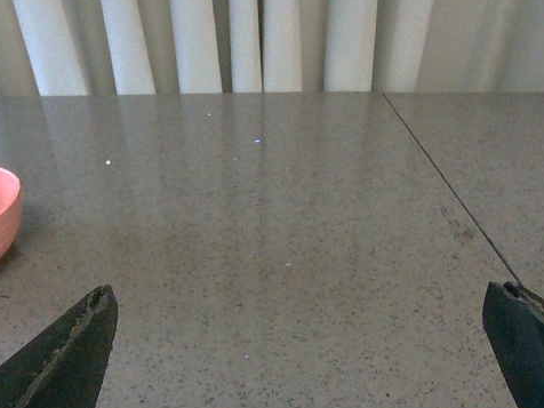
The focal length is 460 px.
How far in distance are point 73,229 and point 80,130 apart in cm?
23.4

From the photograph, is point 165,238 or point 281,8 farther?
point 281,8

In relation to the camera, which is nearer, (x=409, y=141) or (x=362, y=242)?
(x=362, y=242)

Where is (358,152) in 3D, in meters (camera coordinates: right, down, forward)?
(0.099, -0.060, 0.531)

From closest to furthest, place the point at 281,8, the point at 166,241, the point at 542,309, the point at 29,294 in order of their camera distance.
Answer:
1. the point at 542,309
2. the point at 29,294
3. the point at 166,241
4. the point at 281,8

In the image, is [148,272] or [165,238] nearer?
[148,272]

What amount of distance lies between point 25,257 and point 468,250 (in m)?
0.357

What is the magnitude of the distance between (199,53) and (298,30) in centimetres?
15.5

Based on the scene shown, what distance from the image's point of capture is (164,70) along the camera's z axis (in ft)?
2.377

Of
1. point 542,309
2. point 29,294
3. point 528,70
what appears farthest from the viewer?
point 528,70

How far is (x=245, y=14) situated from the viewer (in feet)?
2.162

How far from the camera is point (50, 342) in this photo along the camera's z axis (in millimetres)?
76

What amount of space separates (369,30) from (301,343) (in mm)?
545

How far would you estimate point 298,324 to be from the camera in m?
0.304

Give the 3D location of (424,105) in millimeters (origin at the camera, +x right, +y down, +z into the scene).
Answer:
(218, -141, 659)

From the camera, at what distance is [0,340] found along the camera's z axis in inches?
11.29

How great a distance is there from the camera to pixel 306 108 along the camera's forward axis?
0.649 metres

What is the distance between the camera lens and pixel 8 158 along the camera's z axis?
0.516 meters

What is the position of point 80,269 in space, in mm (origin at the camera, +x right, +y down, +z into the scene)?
(-149, 51, 349)

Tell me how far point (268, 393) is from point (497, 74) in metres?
0.704

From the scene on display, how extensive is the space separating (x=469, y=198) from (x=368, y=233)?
122 mm

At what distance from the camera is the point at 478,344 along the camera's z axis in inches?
11.52

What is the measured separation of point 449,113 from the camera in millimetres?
635
